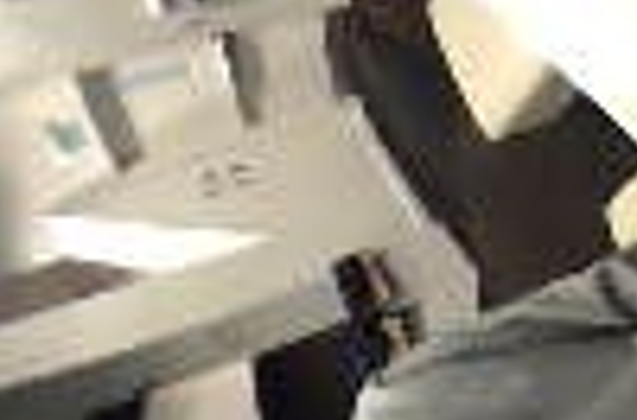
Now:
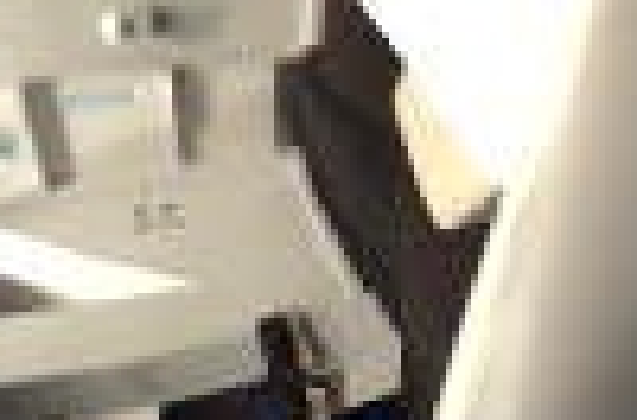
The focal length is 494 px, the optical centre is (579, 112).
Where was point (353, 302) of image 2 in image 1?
[424, 234]
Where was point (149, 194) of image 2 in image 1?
[217, 158]
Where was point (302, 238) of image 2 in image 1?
[369, 181]
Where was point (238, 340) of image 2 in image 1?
[315, 285]
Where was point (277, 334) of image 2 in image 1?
[351, 274]
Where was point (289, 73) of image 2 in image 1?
[338, 20]
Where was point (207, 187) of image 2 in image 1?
[271, 144]
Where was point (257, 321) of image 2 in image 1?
[332, 264]
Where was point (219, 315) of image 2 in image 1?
[295, 264]
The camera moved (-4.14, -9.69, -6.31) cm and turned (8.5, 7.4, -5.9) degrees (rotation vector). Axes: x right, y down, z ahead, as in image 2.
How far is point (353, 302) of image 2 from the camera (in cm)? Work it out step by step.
In image 1: (424, 234)
Lens distortion: too large to triangulate
Depth ≈ 257.3 cm
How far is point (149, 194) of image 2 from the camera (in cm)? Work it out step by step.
In image 1: (217, 158)
Lens distortion: too large to triangulate
Depth ≈ 263.6 cm
